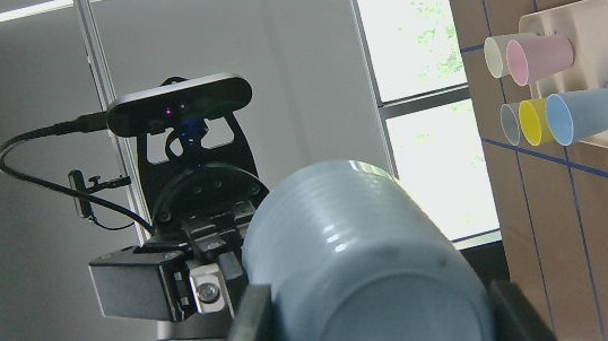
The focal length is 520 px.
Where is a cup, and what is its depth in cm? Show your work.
Location: (580, 113)
Edge pixels: (581, 90), (589, 136)
Span in the image = √((589 - 581)² + (136 - 90)²) = 47 px
Real span ≈ 6.5 cm
Depth = focal length · real span / span in the image = 520 · 6.5 / 47 = 71.9 cm
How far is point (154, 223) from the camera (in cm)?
29.1
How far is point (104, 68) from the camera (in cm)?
131.3
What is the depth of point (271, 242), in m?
0.160
